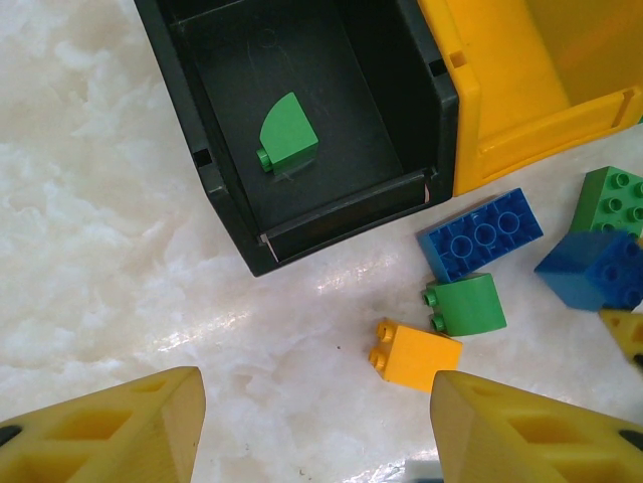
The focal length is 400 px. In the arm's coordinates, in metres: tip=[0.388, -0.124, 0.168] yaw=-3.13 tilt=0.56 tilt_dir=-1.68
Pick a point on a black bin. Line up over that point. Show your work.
Black bin: at (227, 202)
Spot straight below the gripper: (298, 323)
Gap right in the picture ≈ -0.034 m
Gap up in the picture ≈ 0.059 m
Picture right, in the arm's axes = (cos(yaw), sin(yaw)) = (cos(-3.13), sin(-3.13)) = (-1.000, -0.012)
Picture up, in the arm's axes = (-sin(yaw), cos(yaw)) = (0.012, -1.000)
Move = gap right × picture right + gap up × picture up = -0.034 × (-1.000, -0.012) + 0.059 × (0.012, -1.000) = (0.035, -0.059) m
New position = tip + move = (0.388, -0.124) + (0.035, -0.059) = (0.423, -0.183) m
Distance to move = √(0.035² + (-0.059)²) = 0.069 m
Lined up before moving (within 0.02 m)? 0.069 ≥ 0.02, so no
